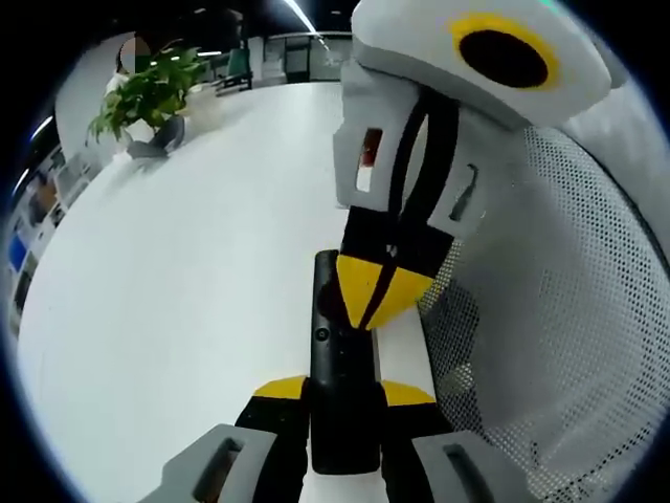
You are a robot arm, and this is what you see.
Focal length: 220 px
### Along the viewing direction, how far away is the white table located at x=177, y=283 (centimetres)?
approximately 16.5 centimetres

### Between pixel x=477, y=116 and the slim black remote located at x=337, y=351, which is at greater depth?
the slim black remote located at x=337, y=351

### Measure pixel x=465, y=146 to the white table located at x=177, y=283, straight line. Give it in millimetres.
approximately 240 millimetres

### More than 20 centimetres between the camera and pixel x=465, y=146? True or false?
false

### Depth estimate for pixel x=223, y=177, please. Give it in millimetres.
approximately 271 millimetres

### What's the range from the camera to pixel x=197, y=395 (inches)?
approximately 4.4 inches

